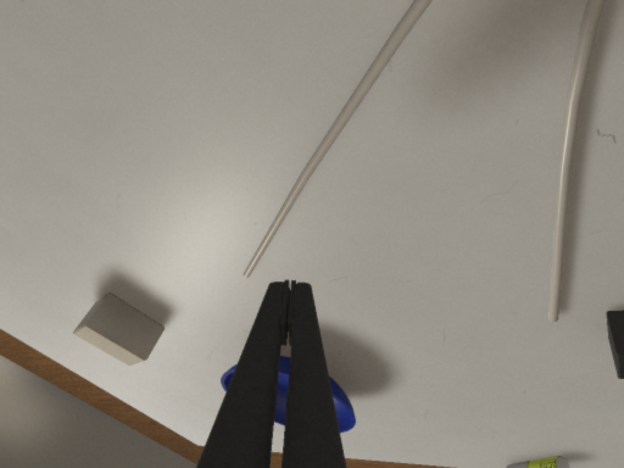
Estimate the distance from the camera to the block at pixel (120, 329). Roughly is fine. Reply in plain English. In this image, the depth of the block at pixel (120, 329) is roughly 31 centimeters.
Pixel (43, 82) nearer to the lens than pixel (485, 95)? Answer yes or no. no
For pixel (68, 155) and pixel (92, 49), how much farther from the camera is the first? Roughly is fine. Reply in plain English. From the viewpoint, pixel (68, 155) is farther than pixel (92, 49) by approximately 5 centimeters.
For my depth test, please say which of pixel (265, 5) and pixel (280, 94) is the farther object. Reply in plain English. From the camera's viewpoint, the farther of pixel (265, 5) and pixel (280, 94) is pixel (280, 94).
distance from camera to pixel (237, 124)? Roughly is fine. Reply in plain English. In this image, the depth of pixel (237, 124) is roughly 17 centimeters.
I need the actual distance from pixel (280, 94) to the block at pixel (120, 329), not the on-screen one. Roughly is fine. Reply in plain English. The segment joining pixel (280, 94) and the block at pixel (120, 329) has a length of 24 centimeters.
